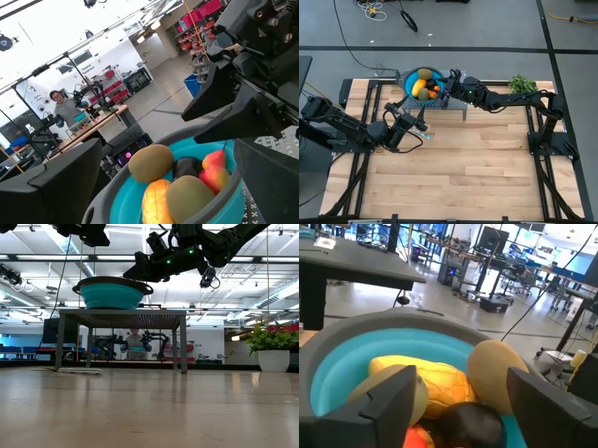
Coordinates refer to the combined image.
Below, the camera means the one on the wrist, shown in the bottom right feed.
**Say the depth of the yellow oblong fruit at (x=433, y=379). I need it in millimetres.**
Close to 200 millimetres.

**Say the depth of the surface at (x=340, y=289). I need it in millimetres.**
Close to 3107 millimetres.

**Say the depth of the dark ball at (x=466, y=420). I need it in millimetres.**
Close to 168 millimetres.

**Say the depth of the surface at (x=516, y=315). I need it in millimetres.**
Close to 4604 millimetres.

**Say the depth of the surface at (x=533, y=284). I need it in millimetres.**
Close to 5201 millimetres.

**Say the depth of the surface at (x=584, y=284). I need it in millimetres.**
Close to 2602 millimetres.

